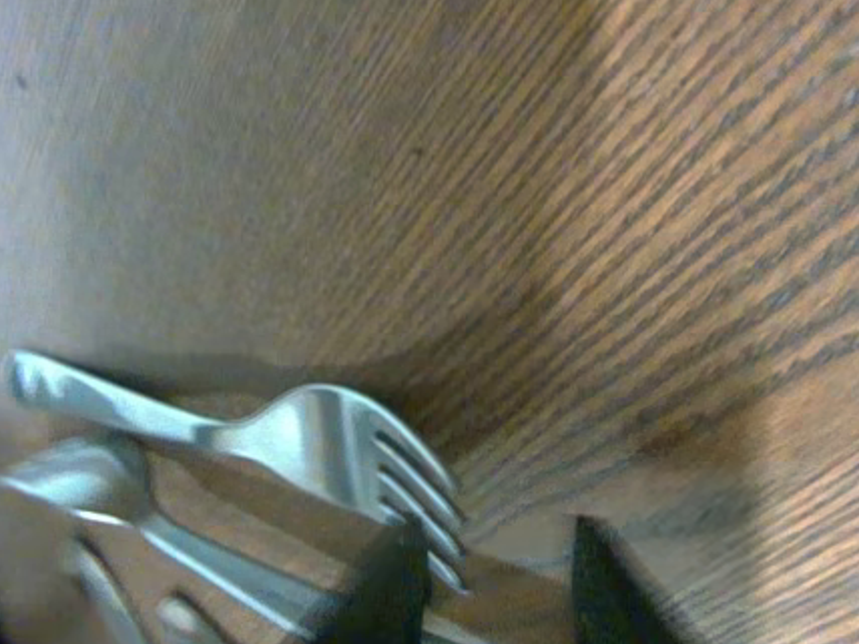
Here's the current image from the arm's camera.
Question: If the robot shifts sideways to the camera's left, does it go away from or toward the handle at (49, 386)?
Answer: toward

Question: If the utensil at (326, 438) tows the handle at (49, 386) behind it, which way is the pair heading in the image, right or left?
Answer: right

